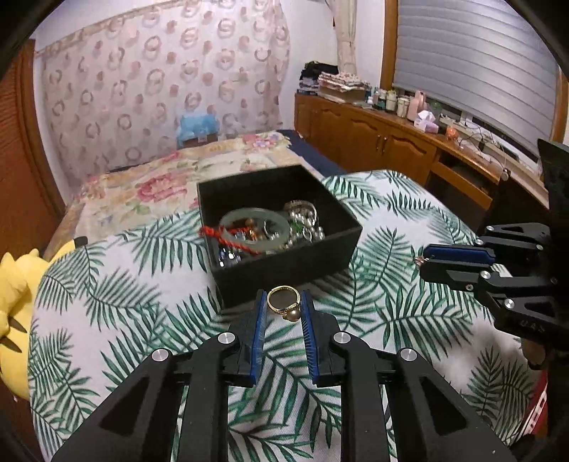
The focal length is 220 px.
Question: Distance from camera: which is greater, the surface at (113, 256) or the surface at (333, 110)?
Answer: the surface at (333, 110)

Question: depth from camera for the surface at (254, 107)
Answer: 1.74 metres

Question: Estimate how far the surface at (376, 129) lies from the surface at (333, 110) in the physical scene.
Answer: 0.48 metres

Question: Please identify which of the surface at (164, 91) and the surface at (335, 213) is nearest the camera.
Answer: the surface at (335, 213)

Question: I'm wondering how far the surface at (335, 213) is from the surface at (232, 161).
Answer: 0.99 metres

Question: Guess how far the surface at (232, 161) is from the lens.
Answer: 1.06 metres

Question: From the viewpoint of this shot, is the surface at (376, 129) under 0.8 metres away? Write 1 for yes and 0 for no.
Answer: 0

